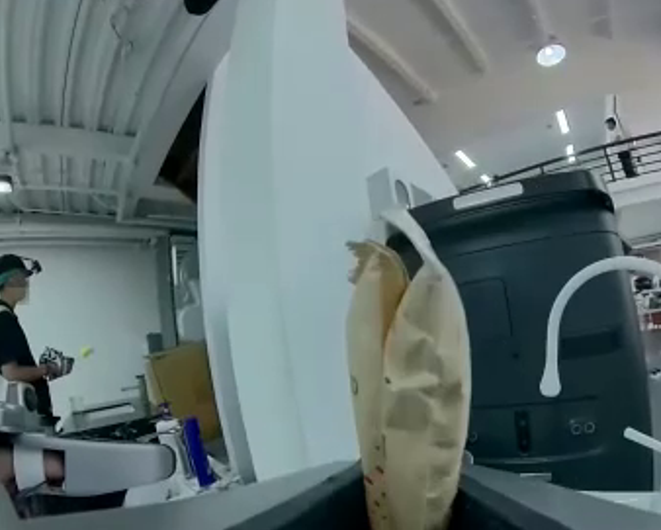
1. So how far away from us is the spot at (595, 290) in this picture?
40.4 cm
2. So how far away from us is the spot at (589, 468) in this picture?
33.5 cm
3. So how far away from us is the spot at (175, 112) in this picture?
192.7 cm
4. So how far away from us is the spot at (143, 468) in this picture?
16.7 cm
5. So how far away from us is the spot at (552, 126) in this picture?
447.3 cm
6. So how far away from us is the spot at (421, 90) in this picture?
517.7 cm
